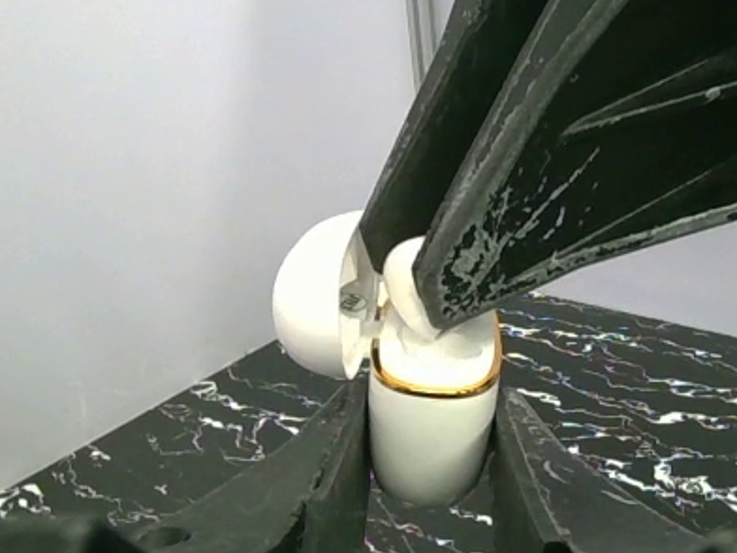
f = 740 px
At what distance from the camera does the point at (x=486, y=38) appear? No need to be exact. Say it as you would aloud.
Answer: Thirteen centimetres
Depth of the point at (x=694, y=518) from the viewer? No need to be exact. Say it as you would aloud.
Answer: Fifty-three centimetres
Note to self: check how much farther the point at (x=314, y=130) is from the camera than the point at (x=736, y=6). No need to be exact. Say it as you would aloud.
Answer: Seventy-eight centimetres
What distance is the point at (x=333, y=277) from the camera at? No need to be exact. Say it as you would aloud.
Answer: Thirteen centimetres
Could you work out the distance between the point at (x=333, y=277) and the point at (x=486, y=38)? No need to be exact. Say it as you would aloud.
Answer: Five centimetres
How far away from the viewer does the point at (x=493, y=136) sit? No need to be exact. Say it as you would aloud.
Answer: Twelve centimetres
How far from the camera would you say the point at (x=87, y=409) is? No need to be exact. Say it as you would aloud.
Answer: Seventy-five centimetres
